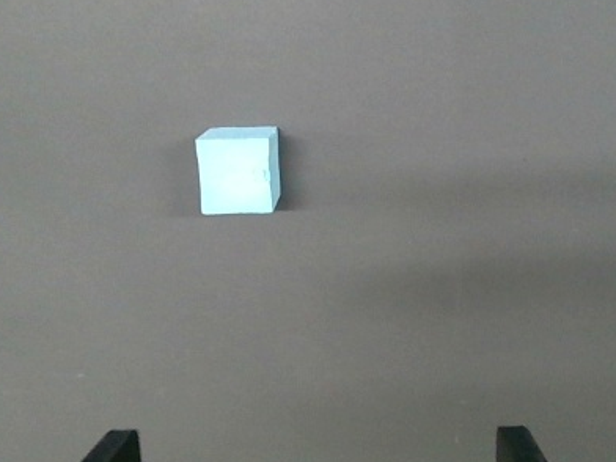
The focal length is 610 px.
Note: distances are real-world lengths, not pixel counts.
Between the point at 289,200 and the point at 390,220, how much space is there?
3.67 inches

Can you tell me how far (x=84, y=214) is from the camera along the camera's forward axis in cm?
57.6

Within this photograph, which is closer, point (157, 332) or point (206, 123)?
point (206, 123)

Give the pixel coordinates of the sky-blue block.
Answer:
[238,168]

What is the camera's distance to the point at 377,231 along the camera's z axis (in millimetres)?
558

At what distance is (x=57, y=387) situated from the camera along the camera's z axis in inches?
24.92

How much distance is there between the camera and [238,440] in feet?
2.090

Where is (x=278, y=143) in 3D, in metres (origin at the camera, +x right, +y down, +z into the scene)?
(-0.025, -0.077, 0.542)

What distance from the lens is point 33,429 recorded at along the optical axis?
650mm

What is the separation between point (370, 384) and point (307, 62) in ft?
1.034

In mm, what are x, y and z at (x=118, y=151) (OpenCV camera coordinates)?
(-166, -70, 555)

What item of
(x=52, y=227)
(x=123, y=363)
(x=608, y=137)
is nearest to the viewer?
(x=608, y=137)

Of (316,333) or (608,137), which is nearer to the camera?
(608,137)

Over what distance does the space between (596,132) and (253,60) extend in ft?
0.997

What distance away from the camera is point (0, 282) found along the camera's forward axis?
0.602 m

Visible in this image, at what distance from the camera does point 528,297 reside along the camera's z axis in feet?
1.853

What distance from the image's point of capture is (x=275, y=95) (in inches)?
20.84

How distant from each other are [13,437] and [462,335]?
0.476 metres
